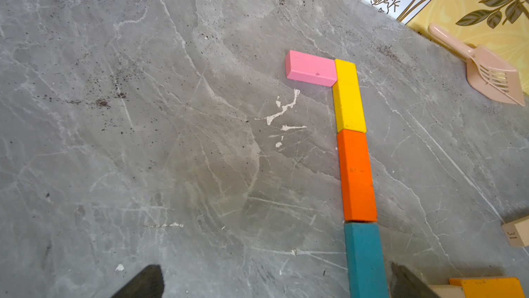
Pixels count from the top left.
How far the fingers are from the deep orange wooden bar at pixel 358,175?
169 millimetres

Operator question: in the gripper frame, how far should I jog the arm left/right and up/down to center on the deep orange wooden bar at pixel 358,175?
88 millimetres to the right / 45 millimetres down

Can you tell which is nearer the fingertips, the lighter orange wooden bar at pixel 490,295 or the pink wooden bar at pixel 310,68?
The pink wooden bar

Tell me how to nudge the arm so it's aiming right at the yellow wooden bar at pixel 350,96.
92 millimetres to the right / 13 millimetres up

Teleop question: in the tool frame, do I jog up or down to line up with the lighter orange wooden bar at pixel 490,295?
Down

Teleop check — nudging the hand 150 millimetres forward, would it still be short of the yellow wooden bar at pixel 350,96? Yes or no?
Yes

